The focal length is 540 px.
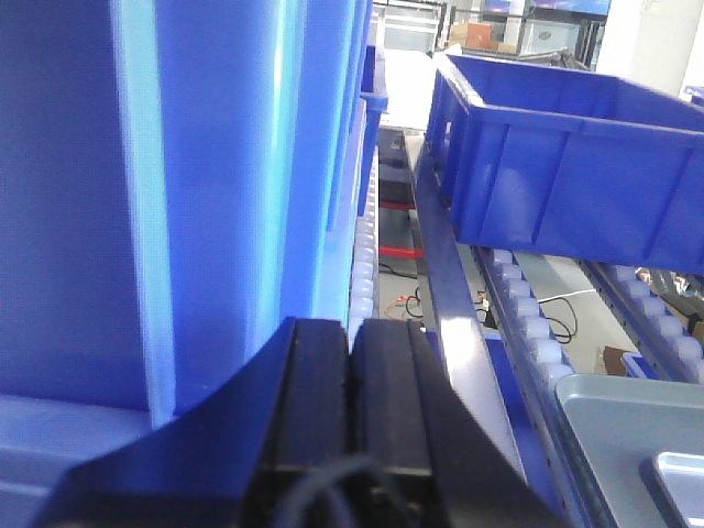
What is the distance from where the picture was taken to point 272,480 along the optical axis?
0.071m

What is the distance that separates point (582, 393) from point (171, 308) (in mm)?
378

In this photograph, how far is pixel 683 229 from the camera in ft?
2.052

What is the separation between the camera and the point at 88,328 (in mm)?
179

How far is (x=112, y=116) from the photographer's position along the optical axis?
5.70 inches

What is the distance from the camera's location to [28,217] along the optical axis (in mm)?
161

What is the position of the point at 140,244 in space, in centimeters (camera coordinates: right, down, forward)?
(-5.0, 0.2, 14.2)

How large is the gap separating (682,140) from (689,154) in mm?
18

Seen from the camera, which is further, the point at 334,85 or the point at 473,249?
the point at 473,249

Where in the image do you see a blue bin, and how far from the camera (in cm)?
(166,198), 14.5 cm

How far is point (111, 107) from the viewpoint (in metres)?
0.144

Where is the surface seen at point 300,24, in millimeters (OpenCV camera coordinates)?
(-9, -57, 148)

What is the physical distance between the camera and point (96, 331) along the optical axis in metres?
0.180

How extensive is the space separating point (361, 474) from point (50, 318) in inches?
5.56

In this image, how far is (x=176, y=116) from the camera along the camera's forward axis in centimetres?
13.3

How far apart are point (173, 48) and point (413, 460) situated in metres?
0.102

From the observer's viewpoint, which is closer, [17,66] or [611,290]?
[17,66]

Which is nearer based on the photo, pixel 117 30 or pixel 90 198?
pixel 117 30
